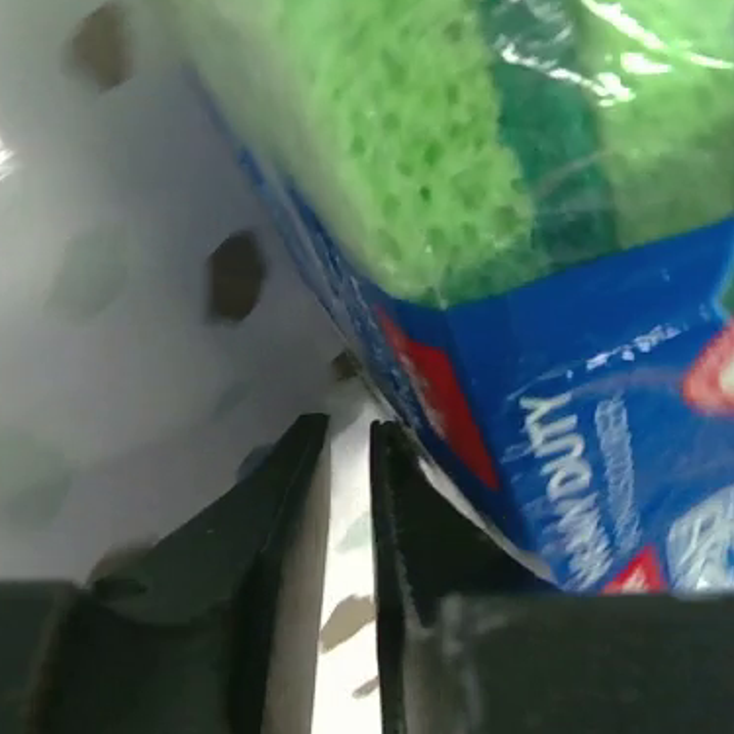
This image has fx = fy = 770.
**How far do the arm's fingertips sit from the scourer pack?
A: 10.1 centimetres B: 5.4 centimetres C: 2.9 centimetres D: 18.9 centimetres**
A

